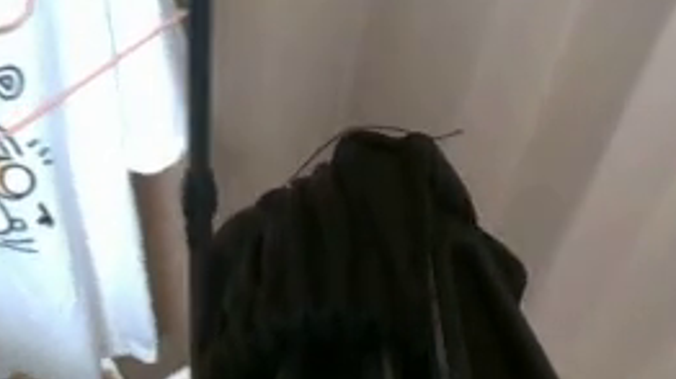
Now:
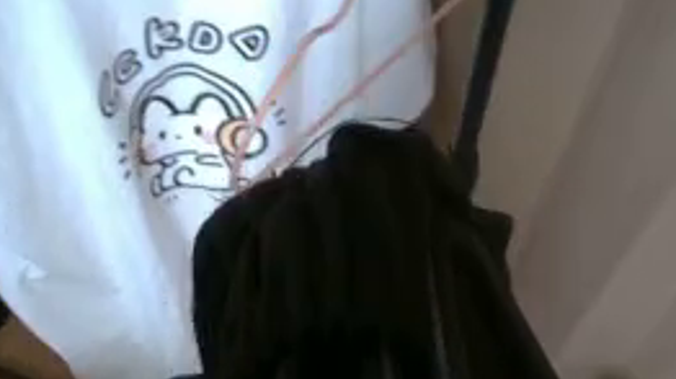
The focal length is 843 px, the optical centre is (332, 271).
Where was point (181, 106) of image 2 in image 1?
out of view
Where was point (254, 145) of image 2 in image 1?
[22, 186]
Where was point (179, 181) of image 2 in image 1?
out of view
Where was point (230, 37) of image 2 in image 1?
out of view
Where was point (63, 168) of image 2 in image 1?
out of view
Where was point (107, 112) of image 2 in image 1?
out of view
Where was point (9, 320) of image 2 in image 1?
out of view
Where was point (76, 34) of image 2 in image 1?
out of view
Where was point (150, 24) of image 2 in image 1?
out of view
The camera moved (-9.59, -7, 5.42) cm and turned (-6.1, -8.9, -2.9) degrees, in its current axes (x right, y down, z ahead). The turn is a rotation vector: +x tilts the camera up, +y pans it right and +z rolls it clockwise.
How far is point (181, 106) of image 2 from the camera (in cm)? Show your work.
Same point in image 1: out of view, so can't triangulate
Depth by eye ≈ 78.3 cm
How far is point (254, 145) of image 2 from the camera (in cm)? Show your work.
Same point in image 1: (22, 186)
Lens distortion: small
Without the rotation = (22, 186) rotated by (6.1, 8.9, 2.9) degrees = (167, 88)
Shift in x = 167 - 254 = -87 px
Pixels from centre = 167 - 332 = -165 px
Depth = (focal length × move right - pixels from centre × move ahead) / shift = (843 × (-9.59) - (-165) × 5.42) / (-87) = (-8084.37 - (-894.3)) / (-87) = -7190.07 / (-87) = 82.6 cm
